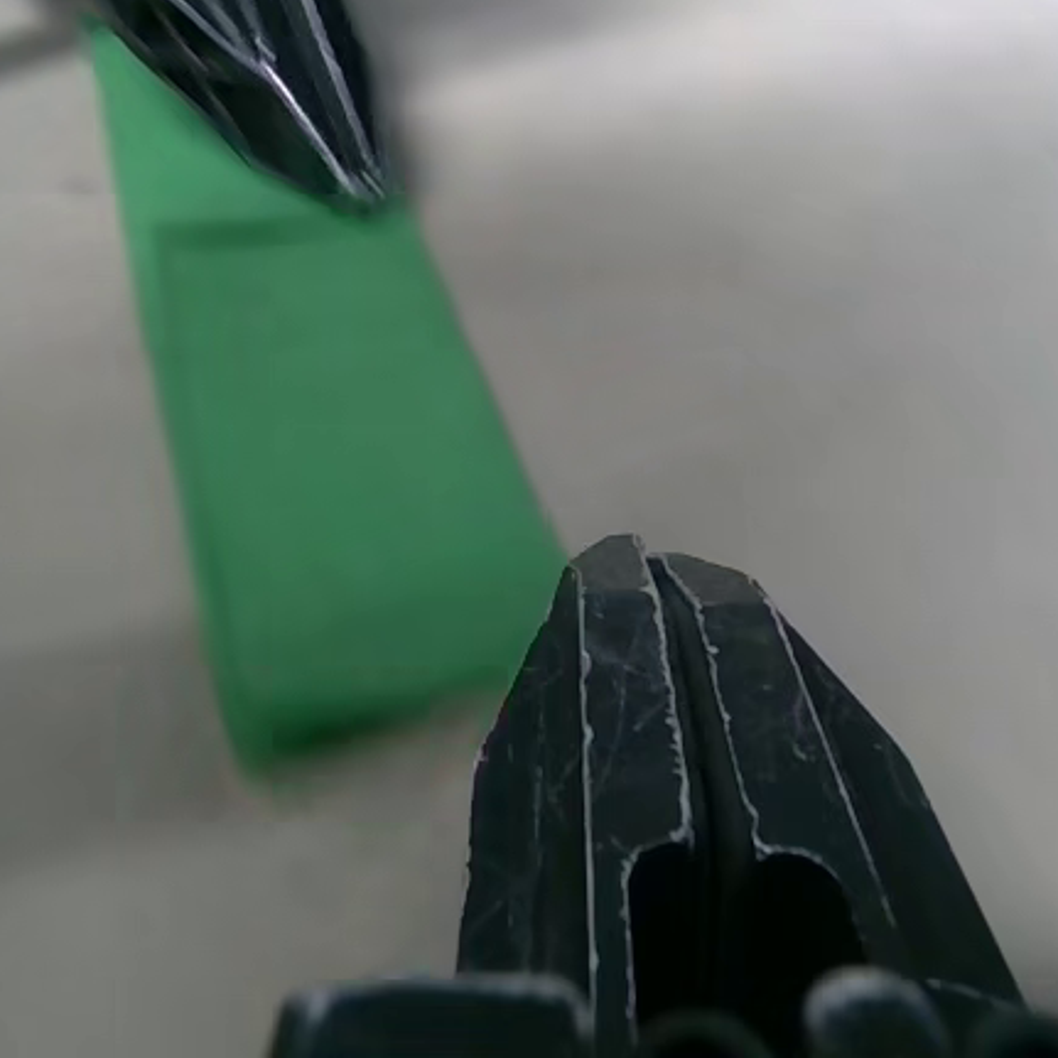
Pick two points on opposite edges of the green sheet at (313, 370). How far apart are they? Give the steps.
Actual size ≈ 3.7 cm
Opposite edges: (160, 401), (463, 340)
Size in the image = sqrt((463 - 160)^2 + (401 - 340)^2) = 309 px
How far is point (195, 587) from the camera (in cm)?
9.9
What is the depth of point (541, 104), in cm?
15.8
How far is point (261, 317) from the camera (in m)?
0.122
